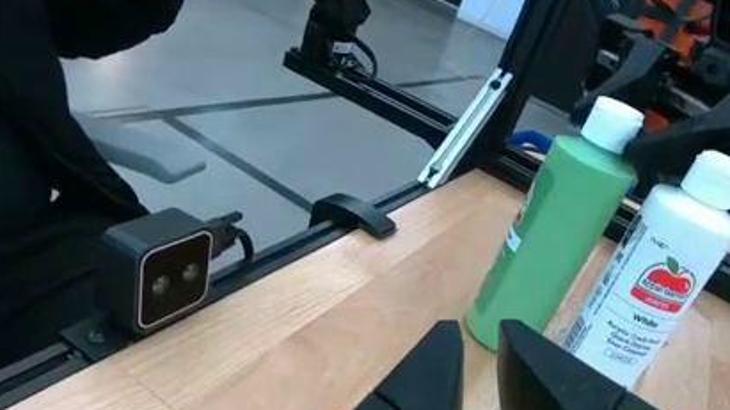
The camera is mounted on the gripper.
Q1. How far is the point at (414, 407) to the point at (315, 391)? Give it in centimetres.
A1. 22.8 cm.

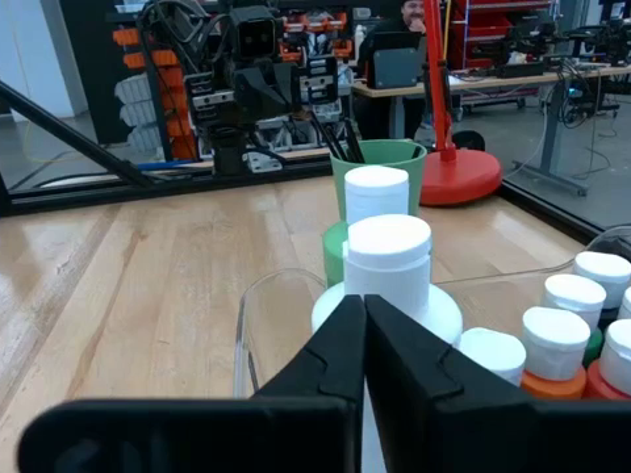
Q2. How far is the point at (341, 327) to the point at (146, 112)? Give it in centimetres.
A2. 273.5 cm.

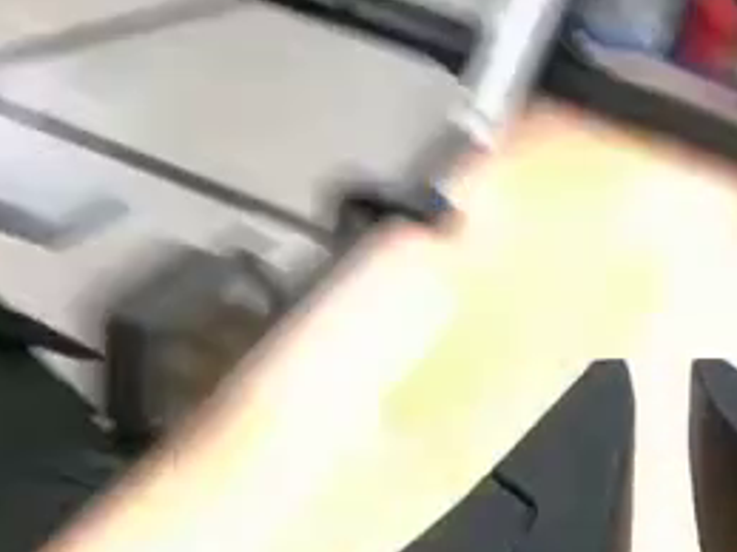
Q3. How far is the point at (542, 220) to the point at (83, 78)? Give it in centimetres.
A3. 215.9 cm.

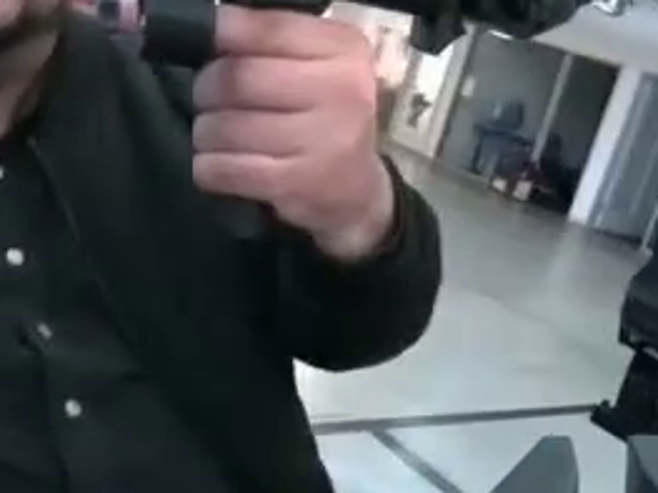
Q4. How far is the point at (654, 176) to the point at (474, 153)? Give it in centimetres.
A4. 110.0 cm.

